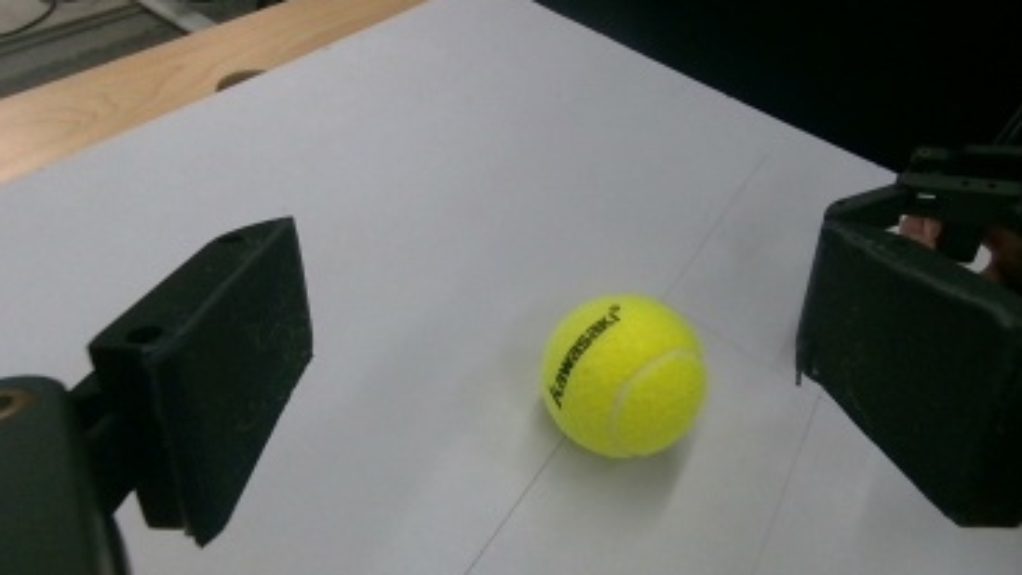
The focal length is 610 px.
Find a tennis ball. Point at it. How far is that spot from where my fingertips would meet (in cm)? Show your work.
Where the fingertips would meet: at (542, 278), depth ≈ 10.8 cm
Tennis ball: at (621, 367), depth ≈ 22.3 cm
Ahead = object depth − fingertip depth = 22.3 − 10.8 = 11.5 cm
Right of the fingertips ≈ 3.4 cm
Down from the fingertips ≈ 2.8 cm
Total distance = √(ahead² + right² + down²) = √(11.5² + 3.4² + 2.8²) = 12.3 cm
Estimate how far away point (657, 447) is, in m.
0.237
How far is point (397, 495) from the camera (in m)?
0.237
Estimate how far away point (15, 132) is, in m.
0.357
